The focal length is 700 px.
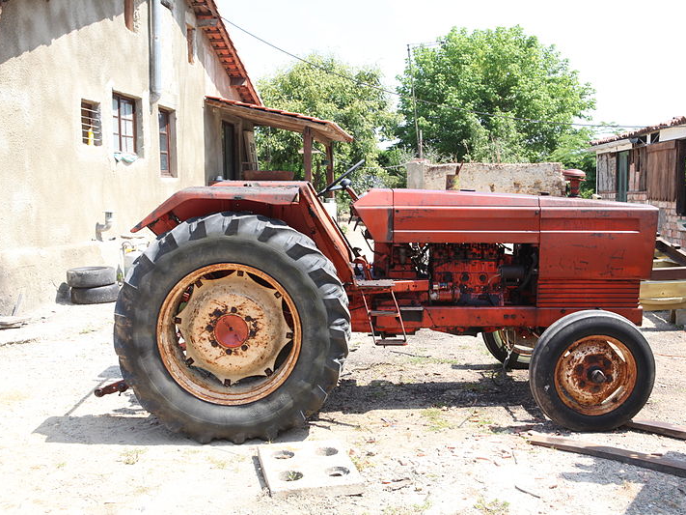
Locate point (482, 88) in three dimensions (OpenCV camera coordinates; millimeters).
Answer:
(7653, -9235, 38402)

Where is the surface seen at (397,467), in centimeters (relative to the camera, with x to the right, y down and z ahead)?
(29, 111, 374)

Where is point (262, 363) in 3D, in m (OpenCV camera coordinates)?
(-0.49, 0.66, 4.35)

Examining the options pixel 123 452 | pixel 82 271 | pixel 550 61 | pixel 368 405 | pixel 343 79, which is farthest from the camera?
pixel 550 61

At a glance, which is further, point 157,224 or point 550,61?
point 550,61

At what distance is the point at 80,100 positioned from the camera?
9.95 meters

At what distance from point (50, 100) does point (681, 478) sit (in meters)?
8.46

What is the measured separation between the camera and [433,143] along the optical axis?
1474 inches

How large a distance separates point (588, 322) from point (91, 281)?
21.6 feet

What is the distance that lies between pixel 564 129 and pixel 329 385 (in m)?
38.1

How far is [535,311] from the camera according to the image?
4.78 metres

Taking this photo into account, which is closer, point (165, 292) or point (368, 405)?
point (165, 292)

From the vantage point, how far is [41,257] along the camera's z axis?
8.89 metres

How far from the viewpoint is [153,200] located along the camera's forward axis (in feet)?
40.6

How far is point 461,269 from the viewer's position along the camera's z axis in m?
4.92

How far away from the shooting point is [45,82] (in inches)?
356

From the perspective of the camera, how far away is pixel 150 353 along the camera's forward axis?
13.6 ft

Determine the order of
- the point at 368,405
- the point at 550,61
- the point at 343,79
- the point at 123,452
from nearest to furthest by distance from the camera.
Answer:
the point at 123,452, the point at 368,405, the point at 343,79, the point at 550,61

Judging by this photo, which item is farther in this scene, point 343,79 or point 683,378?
point 343,79

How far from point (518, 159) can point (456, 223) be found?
93.6 ft

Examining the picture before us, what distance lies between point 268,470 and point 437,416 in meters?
1.47

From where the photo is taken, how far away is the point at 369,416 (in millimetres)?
4694

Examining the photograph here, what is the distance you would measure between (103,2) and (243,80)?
24.1 ft
